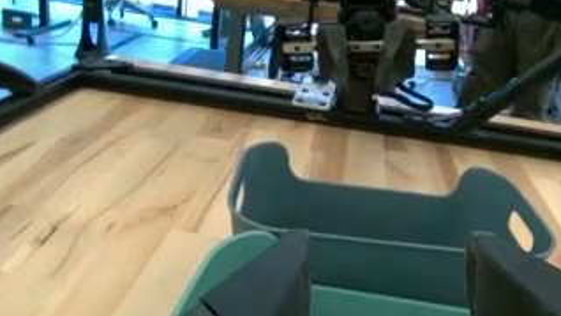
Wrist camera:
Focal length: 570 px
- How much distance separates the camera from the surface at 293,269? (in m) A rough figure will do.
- About 0.09 m
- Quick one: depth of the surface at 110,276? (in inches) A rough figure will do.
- About 14 in
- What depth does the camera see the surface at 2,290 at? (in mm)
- About 341 mm
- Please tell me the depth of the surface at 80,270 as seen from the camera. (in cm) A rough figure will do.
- About 36 cm
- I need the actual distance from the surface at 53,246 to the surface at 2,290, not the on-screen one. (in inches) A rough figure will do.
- About 2 in
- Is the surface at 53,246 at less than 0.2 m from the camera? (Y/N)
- N
